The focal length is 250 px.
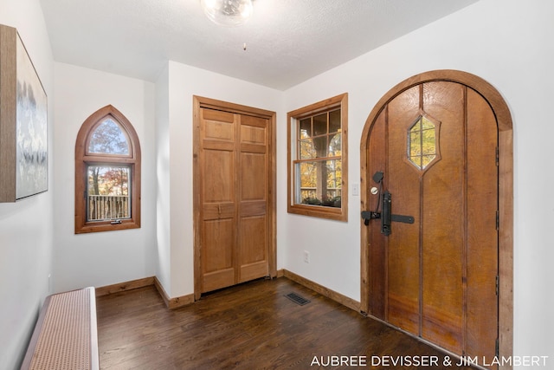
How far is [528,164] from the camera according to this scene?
1.62m

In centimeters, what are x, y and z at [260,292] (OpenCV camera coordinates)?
(-20, 131, 308)

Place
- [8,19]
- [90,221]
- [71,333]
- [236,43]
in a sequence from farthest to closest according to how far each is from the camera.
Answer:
1. [90,221]
2. [236,43]
3. [71,333]
4. [8,19]

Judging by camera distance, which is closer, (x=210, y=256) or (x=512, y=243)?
(x=512, y=243)

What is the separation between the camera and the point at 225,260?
3156 mm

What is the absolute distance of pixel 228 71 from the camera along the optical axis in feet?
9.82

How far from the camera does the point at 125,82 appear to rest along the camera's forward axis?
10.3ft

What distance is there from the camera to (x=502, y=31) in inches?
67.7

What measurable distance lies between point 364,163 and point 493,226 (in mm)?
1122

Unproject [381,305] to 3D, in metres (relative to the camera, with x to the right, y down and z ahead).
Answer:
(1.00, 1.15, 2.42)

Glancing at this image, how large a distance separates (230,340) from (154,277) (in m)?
1.71

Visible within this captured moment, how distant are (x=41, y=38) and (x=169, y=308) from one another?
2.67 m

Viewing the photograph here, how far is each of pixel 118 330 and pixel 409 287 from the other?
8.63ft

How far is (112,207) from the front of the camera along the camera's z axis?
3.15 meters

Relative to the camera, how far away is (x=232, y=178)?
3215 mm

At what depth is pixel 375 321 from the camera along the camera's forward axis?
2.43 meters

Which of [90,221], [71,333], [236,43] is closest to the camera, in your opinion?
[71,333]

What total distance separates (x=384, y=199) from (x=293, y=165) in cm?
146

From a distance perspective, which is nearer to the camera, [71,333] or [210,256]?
[71,333]

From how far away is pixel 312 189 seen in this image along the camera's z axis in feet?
11.0

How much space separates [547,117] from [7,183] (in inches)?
110

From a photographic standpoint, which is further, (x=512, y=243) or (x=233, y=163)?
(x=233, y=163)

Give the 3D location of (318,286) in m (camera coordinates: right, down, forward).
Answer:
(0.50, 1.23, 3.07)
